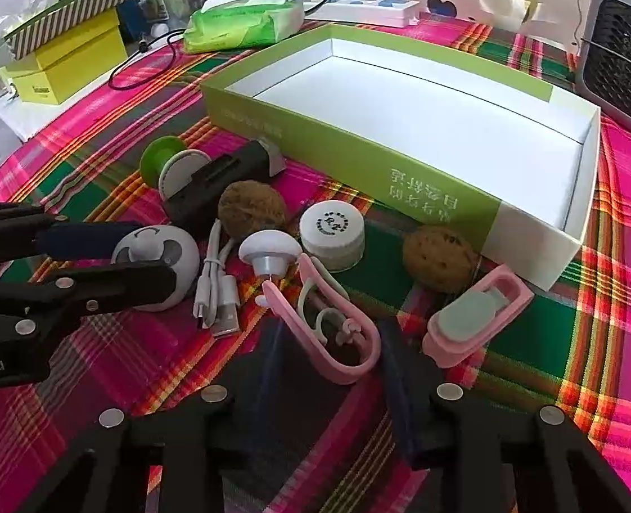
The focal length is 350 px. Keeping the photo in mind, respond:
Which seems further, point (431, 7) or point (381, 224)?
point (431, 7)

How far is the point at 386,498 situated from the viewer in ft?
0.31

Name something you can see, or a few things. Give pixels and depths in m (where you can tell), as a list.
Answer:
- pink oval clip [329,324]: 0.118 m
- white cable [214,296]
- white cap [332,229]: 0.142 m

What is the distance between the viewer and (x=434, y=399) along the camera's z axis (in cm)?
7.5

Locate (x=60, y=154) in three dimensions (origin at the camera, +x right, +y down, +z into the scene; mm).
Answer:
(-250, -94, 259)

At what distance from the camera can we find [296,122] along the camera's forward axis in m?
0.17

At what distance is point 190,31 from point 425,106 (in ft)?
1.01

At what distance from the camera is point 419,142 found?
7.81 inches

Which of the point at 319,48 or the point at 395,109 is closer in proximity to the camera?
the point at 395,109

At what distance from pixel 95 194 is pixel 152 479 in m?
0.19

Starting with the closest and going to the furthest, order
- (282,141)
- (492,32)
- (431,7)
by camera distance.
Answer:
(282,141)
(492,32)
(431,7)

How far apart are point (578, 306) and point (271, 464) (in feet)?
0.47

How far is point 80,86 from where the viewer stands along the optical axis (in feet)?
1.25

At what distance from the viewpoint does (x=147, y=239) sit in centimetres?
14.3

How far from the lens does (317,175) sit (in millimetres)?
188

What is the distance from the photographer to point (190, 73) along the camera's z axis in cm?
31.2

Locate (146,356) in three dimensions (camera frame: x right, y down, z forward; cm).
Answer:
(-7.4, 4.4, 13.4)

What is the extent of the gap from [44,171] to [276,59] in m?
0.24
